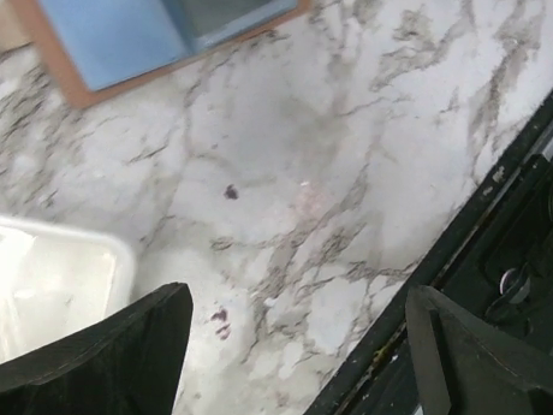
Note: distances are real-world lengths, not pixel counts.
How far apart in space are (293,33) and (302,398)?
248 millimetres

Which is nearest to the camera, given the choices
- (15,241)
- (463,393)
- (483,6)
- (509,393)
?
(509,393)

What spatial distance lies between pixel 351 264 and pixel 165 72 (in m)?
0.173

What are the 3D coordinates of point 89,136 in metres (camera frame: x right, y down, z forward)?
(-0.106, -0.040, 0.282)

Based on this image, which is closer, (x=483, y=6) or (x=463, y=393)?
(x=463, y=393)

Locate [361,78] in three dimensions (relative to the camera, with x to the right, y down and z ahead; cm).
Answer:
(5.9, -8.9, 32.7)

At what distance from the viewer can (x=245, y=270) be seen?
12.18 inches

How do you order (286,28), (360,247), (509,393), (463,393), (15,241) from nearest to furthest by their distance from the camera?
(509,393)
(463,393)
(15,241)
(286,28)
(360,247)

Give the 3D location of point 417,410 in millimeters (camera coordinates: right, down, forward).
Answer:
(110, 159, 351)

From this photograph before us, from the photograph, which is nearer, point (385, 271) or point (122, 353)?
point (122, 353)

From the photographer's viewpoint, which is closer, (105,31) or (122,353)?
(122,353)

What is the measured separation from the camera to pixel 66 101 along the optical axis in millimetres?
278

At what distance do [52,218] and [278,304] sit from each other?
0.146 meters

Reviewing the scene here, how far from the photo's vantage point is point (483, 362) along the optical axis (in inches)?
3.18

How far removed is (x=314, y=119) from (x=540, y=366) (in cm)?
25.7

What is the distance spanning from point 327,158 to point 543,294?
22.2 centimetres

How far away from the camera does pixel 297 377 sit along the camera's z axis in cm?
32.1

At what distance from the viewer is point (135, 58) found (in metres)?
0.280

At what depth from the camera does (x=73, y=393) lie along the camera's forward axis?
8.1 centimetres

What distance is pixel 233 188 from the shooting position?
30.5 centimetres

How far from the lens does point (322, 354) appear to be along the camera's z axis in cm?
32.6

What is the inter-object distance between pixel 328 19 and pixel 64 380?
294 mm

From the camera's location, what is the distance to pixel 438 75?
13.55 inches
